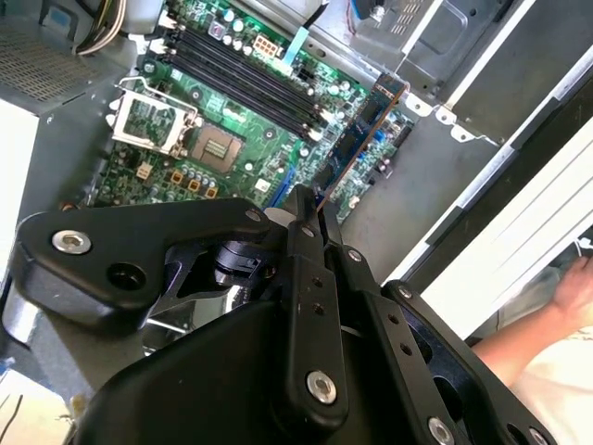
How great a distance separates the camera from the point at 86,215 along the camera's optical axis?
7.8 cm

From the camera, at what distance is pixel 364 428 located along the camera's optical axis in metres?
0.067

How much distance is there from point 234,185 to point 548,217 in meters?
0.379

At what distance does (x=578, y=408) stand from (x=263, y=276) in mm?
784

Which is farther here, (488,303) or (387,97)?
(488,303)

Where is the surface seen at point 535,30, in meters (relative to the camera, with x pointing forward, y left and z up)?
(0.259, -0.171, 0.137)

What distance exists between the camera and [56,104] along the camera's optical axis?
0.703 ft

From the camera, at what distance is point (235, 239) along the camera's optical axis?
0.105m

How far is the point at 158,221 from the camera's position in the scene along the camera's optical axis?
88 millimetres

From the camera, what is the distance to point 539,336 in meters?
0.673

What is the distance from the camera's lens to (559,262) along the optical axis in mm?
824

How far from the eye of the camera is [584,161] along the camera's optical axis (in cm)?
40.6

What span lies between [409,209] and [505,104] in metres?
0.105

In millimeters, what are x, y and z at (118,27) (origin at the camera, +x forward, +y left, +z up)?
(296, 145, 159)

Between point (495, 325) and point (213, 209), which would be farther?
point (495, 325)

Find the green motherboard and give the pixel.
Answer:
(250, 152)

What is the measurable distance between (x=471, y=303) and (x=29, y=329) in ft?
1.790
